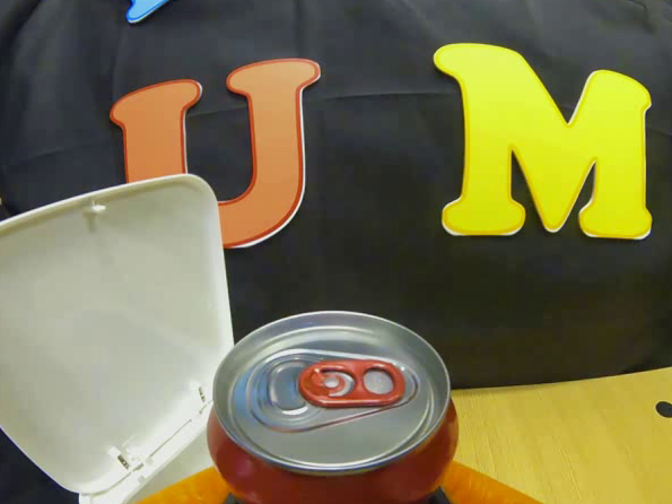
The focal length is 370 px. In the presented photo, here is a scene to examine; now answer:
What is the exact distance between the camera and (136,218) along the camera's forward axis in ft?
0.59

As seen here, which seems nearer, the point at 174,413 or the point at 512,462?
the point at 174,413

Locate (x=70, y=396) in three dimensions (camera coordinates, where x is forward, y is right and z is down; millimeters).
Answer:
(138, -142, 78)

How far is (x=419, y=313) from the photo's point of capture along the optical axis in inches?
19.39

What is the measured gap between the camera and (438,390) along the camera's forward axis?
0.08 m

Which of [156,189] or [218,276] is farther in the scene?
[218,276]

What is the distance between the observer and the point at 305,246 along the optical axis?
0.48 m

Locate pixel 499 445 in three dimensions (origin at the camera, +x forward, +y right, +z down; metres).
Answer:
(0.441, 0.258, 0.330)

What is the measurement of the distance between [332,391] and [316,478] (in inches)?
0.99

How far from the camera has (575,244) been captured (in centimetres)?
43.3

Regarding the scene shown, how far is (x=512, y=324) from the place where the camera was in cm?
48.7

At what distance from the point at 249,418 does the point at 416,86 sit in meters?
0.46

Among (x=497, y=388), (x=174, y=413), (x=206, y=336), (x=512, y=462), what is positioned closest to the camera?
(x=174, y=413)

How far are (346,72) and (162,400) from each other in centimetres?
45.2

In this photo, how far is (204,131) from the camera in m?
0.45

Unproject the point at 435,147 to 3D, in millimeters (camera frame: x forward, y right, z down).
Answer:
(425, 122, -152)

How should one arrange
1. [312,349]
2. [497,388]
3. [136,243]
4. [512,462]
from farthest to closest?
[497,388], [512,462], [136,243], [312,349]

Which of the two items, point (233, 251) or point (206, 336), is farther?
point (233, 251)

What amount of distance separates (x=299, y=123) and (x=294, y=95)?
0.05 metres

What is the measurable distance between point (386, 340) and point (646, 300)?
0.63m

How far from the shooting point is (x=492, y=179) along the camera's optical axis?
422 mm

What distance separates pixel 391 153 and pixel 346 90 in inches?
4.36

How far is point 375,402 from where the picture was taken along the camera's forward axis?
8.0cm
